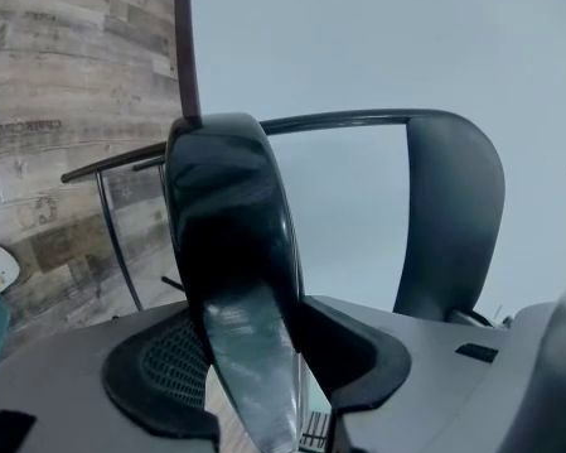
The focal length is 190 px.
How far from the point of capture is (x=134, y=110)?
464 mm

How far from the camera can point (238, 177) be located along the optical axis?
0.07 meters

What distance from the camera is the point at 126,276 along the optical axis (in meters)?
0.50

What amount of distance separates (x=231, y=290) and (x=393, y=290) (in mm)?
825

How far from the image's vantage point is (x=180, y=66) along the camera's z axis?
0.60 metres

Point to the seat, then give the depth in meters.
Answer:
(226,236), 0.066 meters

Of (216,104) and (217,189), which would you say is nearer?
(217,189)

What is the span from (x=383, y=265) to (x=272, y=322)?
0.73m

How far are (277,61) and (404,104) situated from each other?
439mm

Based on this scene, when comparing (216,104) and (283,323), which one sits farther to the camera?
(216,104)

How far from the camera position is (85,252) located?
36.8cm

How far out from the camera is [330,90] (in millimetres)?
523

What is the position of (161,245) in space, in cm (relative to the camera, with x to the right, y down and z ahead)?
(-45.7, 8.2, 64.3)

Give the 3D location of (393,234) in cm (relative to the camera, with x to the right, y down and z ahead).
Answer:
(38.7, 3.2, 63.8)

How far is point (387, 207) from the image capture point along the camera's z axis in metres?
0.61

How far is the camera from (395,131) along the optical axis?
0.52m

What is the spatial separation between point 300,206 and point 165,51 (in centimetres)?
88.4

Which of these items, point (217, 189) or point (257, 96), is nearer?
point (217, 189)
